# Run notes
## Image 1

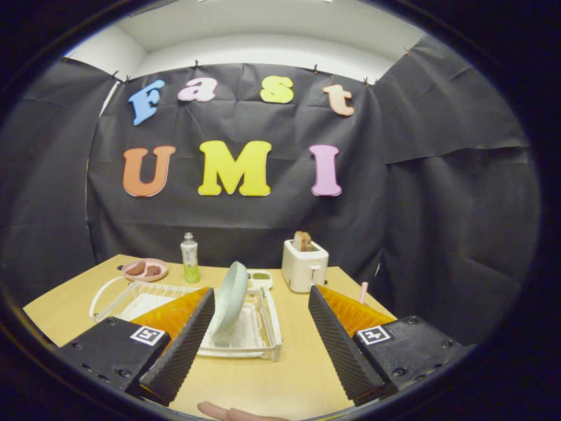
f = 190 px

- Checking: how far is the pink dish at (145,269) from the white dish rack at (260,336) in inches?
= 24.9
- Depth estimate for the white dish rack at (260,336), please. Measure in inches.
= 14.1
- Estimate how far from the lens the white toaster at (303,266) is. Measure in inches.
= 23.7
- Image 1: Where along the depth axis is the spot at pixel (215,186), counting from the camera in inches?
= 33.3
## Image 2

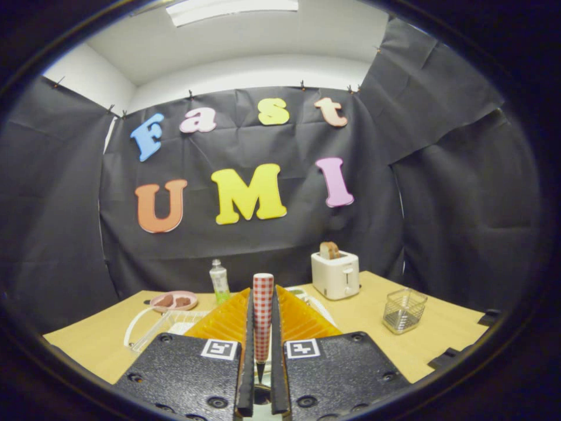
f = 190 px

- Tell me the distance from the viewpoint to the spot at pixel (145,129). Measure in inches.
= 32.8
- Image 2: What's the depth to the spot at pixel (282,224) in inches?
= 35.8
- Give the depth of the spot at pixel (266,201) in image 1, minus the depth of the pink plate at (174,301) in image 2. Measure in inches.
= 10.9
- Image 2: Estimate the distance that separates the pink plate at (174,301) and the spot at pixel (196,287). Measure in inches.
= 7.3
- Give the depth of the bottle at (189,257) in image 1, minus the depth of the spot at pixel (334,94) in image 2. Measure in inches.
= -17.2
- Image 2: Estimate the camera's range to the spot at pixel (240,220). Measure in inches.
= 34.9
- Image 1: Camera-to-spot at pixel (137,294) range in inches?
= 16.4
